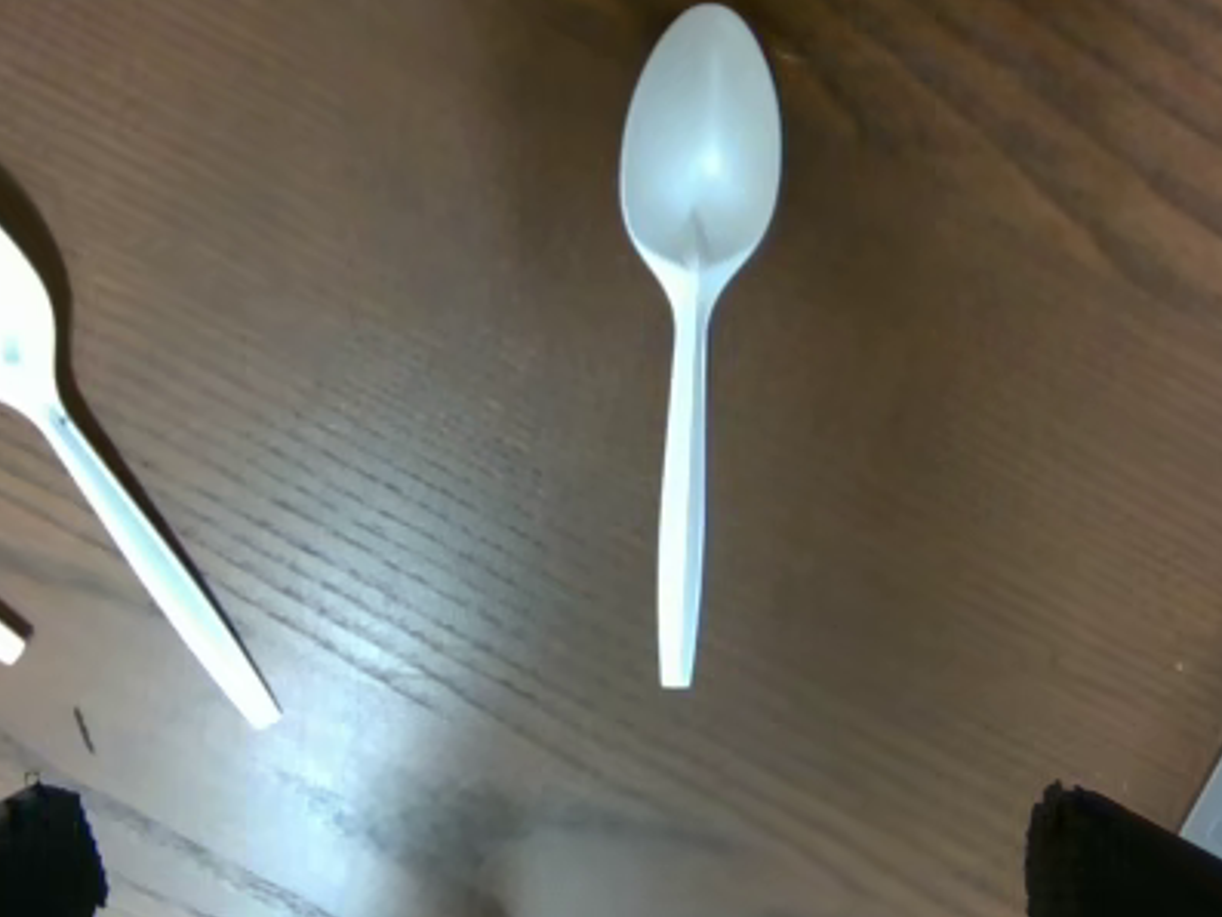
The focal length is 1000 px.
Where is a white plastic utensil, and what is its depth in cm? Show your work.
Location: (703, 124)
Edges: (659, 668), (714, 8)
Span in the image = √((714 − 659)² + (668 − 8)²) = 662 px
Real span ≈ 16.4 cm
Depth = focal length × real span ÷ span in the image = 1000 × 16.4 ÷ 662 = 24.8 cm
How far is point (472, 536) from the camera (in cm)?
26.4
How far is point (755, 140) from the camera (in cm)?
23.4
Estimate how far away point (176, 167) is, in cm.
24.4
